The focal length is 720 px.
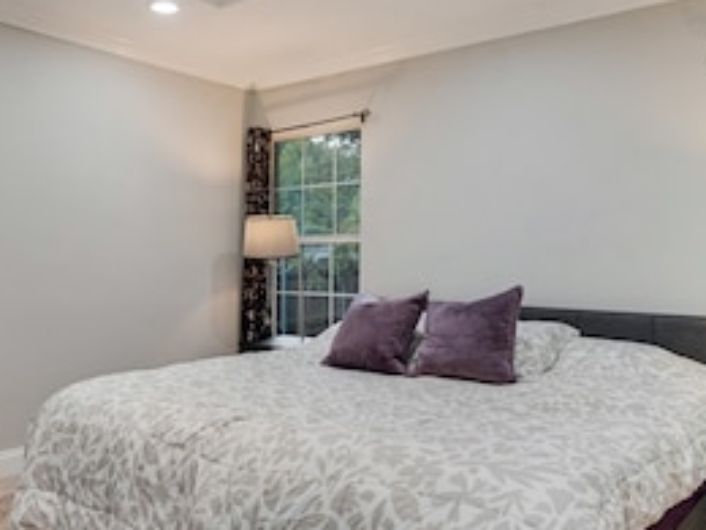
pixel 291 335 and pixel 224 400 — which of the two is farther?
pixel 291 335

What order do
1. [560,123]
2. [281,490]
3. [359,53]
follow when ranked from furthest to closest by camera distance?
1. [359,53]
2. [560,123]
3. [281,490]

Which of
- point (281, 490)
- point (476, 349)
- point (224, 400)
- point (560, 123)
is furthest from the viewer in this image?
point (560, 123)

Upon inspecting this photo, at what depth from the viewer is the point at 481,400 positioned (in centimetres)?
253

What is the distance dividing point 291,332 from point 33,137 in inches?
84.2

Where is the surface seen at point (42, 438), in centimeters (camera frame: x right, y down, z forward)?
(-110, 61, 245)

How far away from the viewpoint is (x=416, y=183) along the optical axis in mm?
4206

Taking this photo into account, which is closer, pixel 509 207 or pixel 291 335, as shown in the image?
pixel 509 207

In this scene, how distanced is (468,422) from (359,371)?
102cm

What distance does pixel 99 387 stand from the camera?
2.51m

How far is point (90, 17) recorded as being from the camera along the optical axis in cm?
370

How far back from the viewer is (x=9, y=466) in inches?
142

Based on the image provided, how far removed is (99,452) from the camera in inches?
89.2

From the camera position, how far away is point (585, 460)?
5.97ft

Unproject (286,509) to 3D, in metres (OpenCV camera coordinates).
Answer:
(-0.18, 0.62, 1.82)

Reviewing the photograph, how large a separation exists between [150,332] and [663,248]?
2880 millimetres

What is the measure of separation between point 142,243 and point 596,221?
8.39ft

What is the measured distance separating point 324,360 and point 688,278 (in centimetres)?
168

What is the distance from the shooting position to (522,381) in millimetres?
2925

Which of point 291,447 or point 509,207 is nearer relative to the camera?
point 291,447

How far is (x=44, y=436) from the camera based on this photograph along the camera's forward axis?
244cm

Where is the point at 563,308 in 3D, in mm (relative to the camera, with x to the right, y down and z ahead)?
(1026, 216, 3619)

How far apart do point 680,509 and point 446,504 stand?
1033 mm
